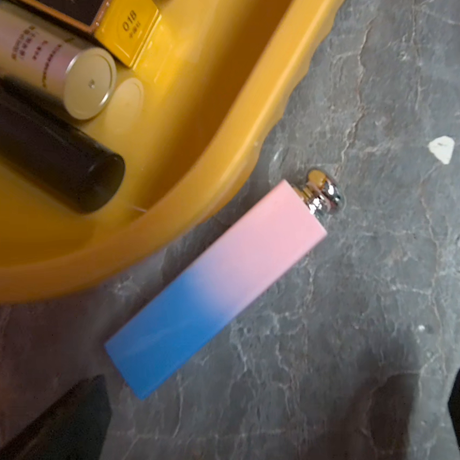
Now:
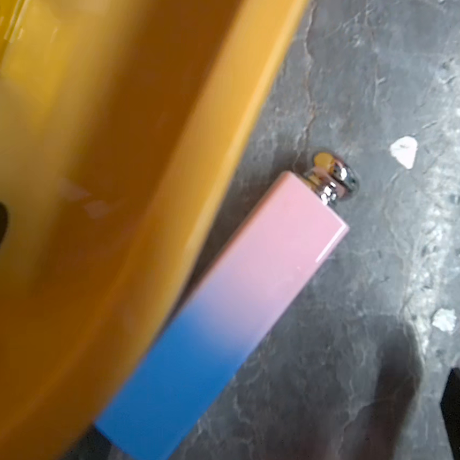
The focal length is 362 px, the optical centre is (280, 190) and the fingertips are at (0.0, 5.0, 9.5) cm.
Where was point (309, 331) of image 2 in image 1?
[347, 296]
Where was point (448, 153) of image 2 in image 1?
out of view
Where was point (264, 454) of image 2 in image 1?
[298, 402]
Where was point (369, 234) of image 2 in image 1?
[406, 218]
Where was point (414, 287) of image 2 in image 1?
[446, 270]
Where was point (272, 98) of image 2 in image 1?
[329, 98]
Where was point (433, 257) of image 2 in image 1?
out of view
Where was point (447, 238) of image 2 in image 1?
out of view
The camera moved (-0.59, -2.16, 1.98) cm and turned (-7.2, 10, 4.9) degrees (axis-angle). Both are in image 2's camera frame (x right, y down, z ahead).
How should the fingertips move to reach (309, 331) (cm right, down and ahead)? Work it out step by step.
Same point in image 1: (347, 296)
Lens distortion: small
Corrected for the turn = (347, 296) rotated by (7.2, -10, -4.9) degrees = (289, 243)
Disparity in y = 243 − 331 = -88 px
Pixels from centre = 243 − 190 = 53 px
Depth = (focal length × move down − pixels from centre × move ahead) ÷ disparity = (362 × (-2.16) − 53 × 1.98) ÷ (-88) = (-781.92 − 104.94) ÷ (-88) = -886.86 ÷ (-88) = 10.1 cm
Right of the camera ≈ 0.8 cm
Down from the camera ≈ 3.7 cm
Offset = (right, down, depth) − fingertips = (0.8, 3.7, 10.1) − (0.0, 5.0, 9.5) = (0.8, -1.3, 0.6) cm
Between the fingers? maybe
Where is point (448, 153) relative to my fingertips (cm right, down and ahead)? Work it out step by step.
Same point in image 1: out of view, so can't triangulate
Depth ≈ 10.8 cm
Right of the camera = (x − centre x) × depth ÷ focal length = (448 − 280) × 10.8 ÷ 362 = 5.0 cm
Down from the camera = (y − centre y) × depth ÷ focal length = (153 − 190) × 10.8 ÷ 362 = -1.1 cm
Offset = (right, down, depth) − fingertips = (5.0, -1.1, 10.8) − (0.0, 5.0, 9.5) = (5.0, -6.1, 1.3) cm
Between the fingers? no
